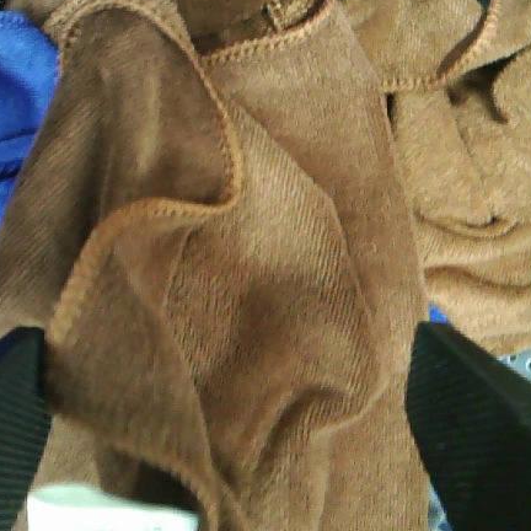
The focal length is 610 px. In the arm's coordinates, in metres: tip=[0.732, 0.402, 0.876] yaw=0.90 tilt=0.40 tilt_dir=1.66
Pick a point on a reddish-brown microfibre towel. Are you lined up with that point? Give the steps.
Reddish-brown microfibre towel: at (215, 245)
Spot straight below the gripper: (169, 303)
Offset right in the image ≈ 0.013 m
Offset up in the image ≈ 0.017 m
Image right, in the arm's axes = (cos(yaw), sin(yaw)) = (cos(0.90), sin(0.90)) = (0.622, 0.783)
Image up, in the arm's axes = (-sin(yaw), cos(yaw)) = (-0.783, 0.622)
Move = offset right × image right + offset up × image up = 0.013 × (0.622, 0.783) + 0.017 × (-0.783, 0.622) = (-0.005, 0.021) m
New position = tip + move = (0.732, 0.402) + (-0.005, 0.021) = (0.727, 0.423) m
Distance to move = √((-0.005)² + 0.021²) = 0.022 m
Lined up (within 0.02 m)? 0.022 ≥ 0.02, so no
